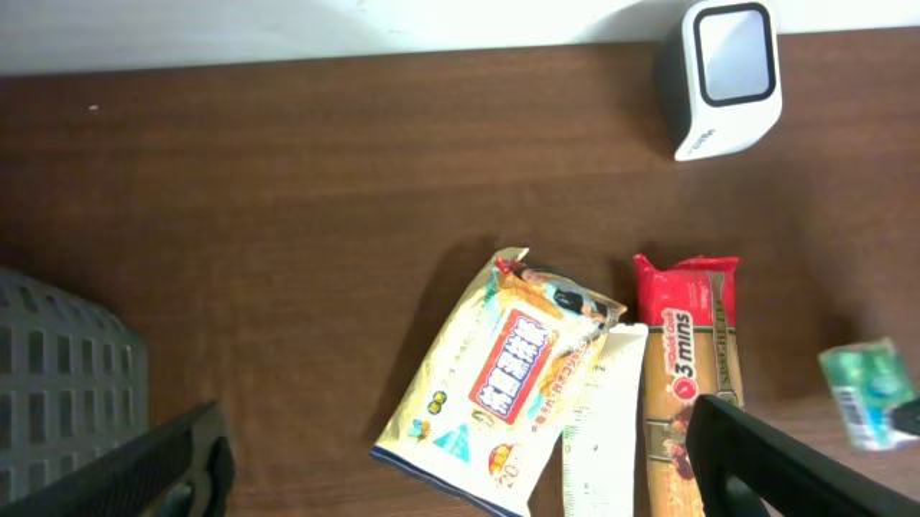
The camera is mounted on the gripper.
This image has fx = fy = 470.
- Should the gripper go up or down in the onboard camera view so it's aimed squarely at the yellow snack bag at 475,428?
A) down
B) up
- A)
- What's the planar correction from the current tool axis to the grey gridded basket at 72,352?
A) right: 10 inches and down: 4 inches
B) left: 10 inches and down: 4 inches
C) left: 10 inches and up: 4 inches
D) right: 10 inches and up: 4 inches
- B)
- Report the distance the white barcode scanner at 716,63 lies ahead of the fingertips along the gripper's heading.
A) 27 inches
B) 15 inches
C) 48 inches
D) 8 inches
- B)
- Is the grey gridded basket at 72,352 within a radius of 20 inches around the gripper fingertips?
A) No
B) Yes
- B)
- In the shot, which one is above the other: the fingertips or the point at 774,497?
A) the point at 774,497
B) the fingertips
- B)
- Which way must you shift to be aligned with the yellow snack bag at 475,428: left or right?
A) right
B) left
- A)
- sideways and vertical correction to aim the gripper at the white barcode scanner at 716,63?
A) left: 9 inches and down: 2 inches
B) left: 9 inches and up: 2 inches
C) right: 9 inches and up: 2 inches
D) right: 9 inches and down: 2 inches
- C)
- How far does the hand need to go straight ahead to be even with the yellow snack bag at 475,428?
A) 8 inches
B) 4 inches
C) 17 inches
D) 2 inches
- A)
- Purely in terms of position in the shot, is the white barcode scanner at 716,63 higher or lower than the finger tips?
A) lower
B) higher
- B)
